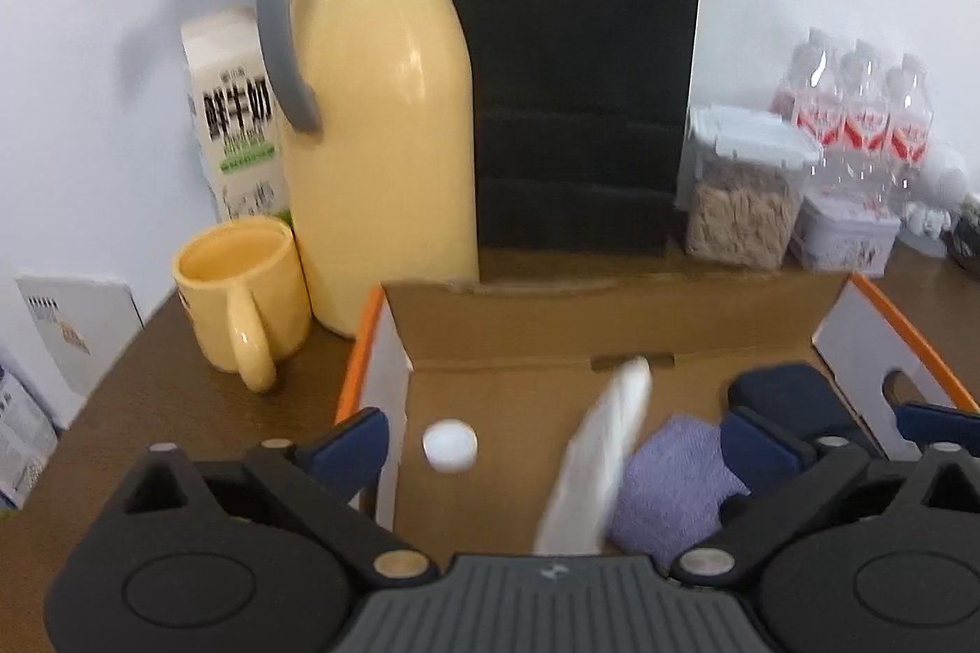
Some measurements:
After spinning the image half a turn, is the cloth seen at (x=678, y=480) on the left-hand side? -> Yes
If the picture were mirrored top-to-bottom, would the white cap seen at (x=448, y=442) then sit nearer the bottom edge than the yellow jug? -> No
